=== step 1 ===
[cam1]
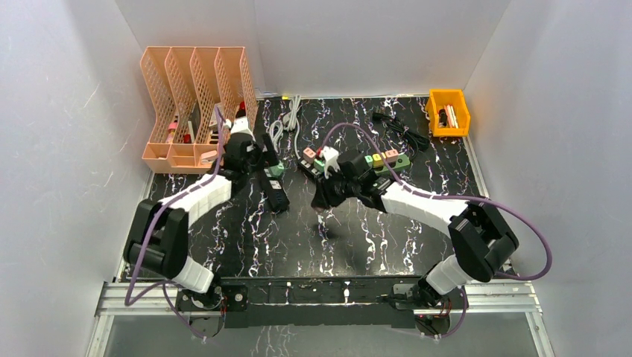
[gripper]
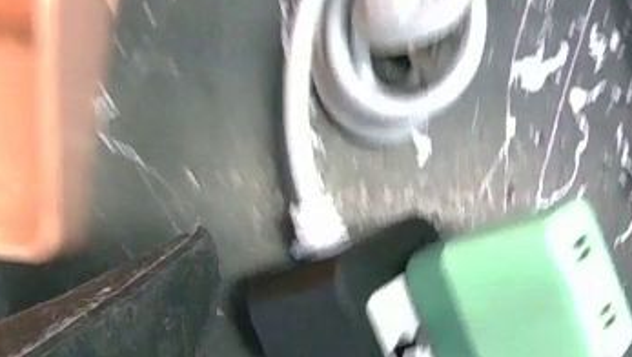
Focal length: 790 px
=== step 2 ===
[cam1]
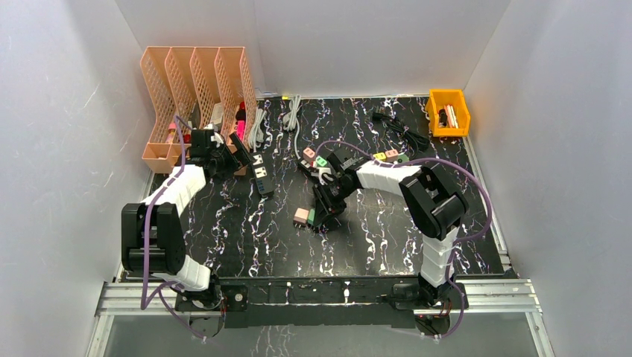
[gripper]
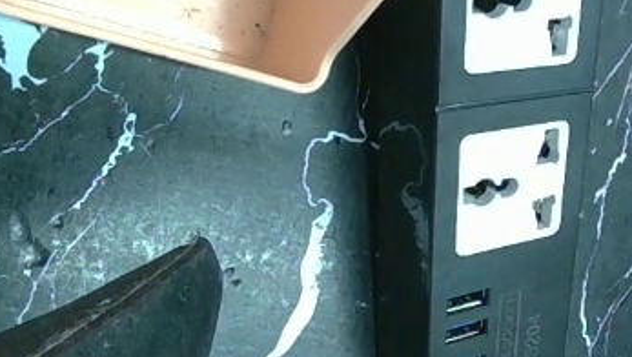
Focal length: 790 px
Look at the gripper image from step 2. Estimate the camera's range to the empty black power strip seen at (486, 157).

Approximately 19.6 cm.

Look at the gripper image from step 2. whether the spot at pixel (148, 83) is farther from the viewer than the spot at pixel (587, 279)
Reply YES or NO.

NO

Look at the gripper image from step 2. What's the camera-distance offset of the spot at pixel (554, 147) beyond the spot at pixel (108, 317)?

Approximately 9.3 cm.

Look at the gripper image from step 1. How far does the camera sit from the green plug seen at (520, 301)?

It's about 18.5 cm away.

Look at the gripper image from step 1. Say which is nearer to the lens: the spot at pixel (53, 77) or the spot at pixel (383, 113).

The spot at pixel (53, 77) is closer.

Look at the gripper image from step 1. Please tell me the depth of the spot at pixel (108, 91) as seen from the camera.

23.8 cm, roughly.

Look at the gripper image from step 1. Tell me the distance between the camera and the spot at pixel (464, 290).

Estimated at 19.1 cm.

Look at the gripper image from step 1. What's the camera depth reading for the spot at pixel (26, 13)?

It's 21.8 cm away.

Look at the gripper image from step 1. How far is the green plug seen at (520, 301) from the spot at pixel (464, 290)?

Just about 1.4 cm.

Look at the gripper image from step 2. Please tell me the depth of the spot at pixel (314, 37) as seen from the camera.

Around 17.7 cm.

